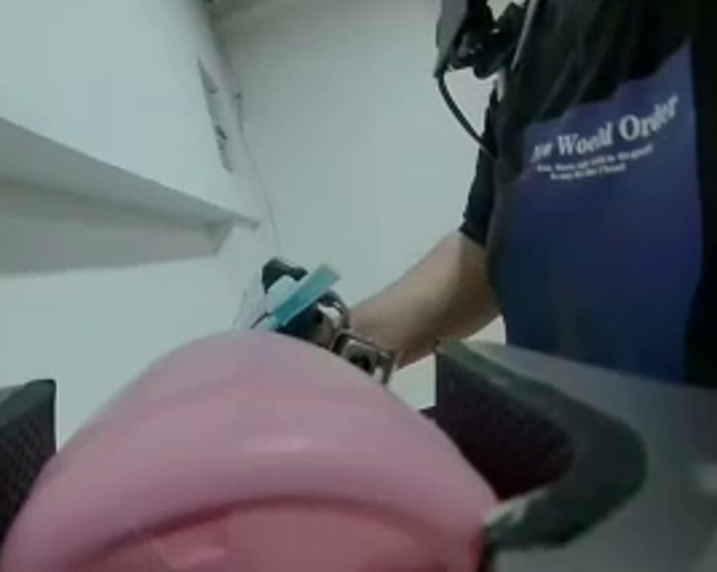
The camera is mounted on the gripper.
[INFO] farther one between pixel [68, 241] and pixel [234, 28]: pixel [234, 28]
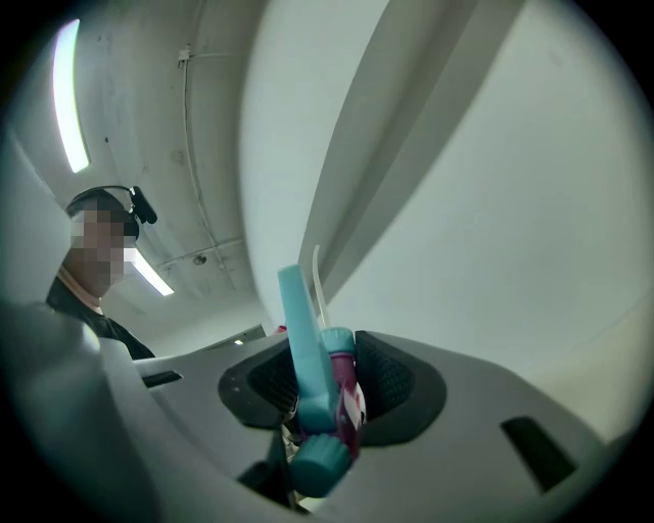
[INFO] farther one between pixel [424, 240] and pixel [209, 339]: pixel [209, 339]
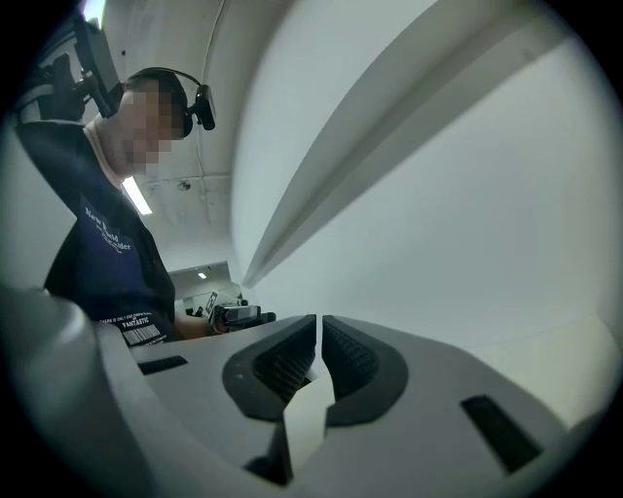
[INFO] farther one between pixel [234, 250] and pixel [302, 249]: pixel [234, 250]
